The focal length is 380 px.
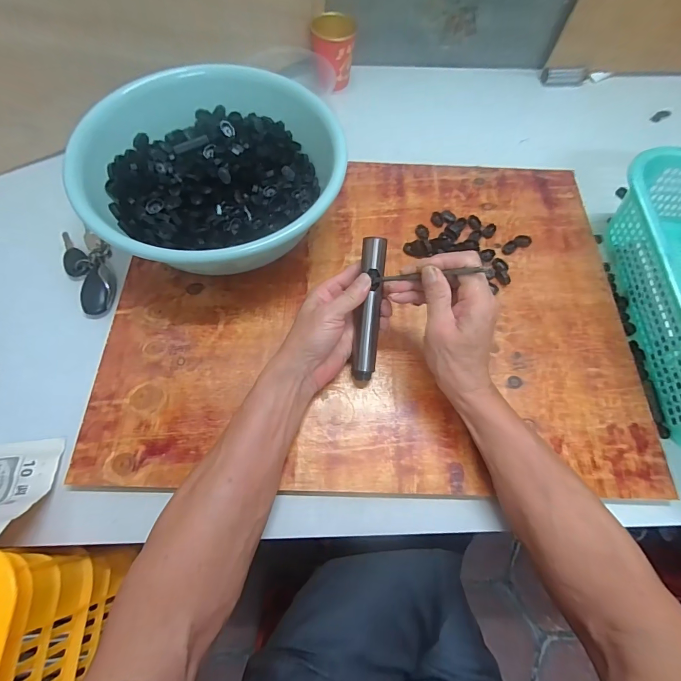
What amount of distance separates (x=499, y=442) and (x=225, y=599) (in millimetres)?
262

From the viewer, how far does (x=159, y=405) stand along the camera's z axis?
1.302ft

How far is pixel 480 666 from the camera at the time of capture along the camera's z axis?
1.407 feet

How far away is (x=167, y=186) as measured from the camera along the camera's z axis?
1.597 feet

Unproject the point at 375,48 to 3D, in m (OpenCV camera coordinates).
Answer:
(0.061, -0.504, 0.649)

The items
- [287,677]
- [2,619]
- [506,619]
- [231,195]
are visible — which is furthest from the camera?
[506,619]

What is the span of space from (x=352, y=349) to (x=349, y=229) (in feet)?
0.612

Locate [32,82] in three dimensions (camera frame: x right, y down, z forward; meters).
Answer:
(-0.396, -0.332, 0.483)

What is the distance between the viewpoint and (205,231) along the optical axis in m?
0.464

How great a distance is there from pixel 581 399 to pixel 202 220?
1.614ft

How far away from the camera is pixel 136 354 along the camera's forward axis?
417 mm

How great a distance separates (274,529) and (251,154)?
1.518ft

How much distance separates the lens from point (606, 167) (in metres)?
0.598

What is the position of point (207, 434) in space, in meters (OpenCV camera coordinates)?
(-0.137, 0.097, 0.389)

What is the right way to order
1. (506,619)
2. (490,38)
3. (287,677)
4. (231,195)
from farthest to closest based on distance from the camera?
(506,619) → (490,38) → (231,195) → (287,677)

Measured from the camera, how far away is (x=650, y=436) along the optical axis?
0.403m

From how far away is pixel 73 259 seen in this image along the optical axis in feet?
1.564

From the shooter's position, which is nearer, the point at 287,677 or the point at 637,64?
the point at 287,677

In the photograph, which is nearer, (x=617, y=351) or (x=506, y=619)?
(x=617, y=351)

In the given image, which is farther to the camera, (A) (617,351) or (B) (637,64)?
(B) (637,64)

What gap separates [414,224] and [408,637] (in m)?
0.482

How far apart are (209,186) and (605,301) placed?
52.9cm

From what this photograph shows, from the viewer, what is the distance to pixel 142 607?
0.857 feet
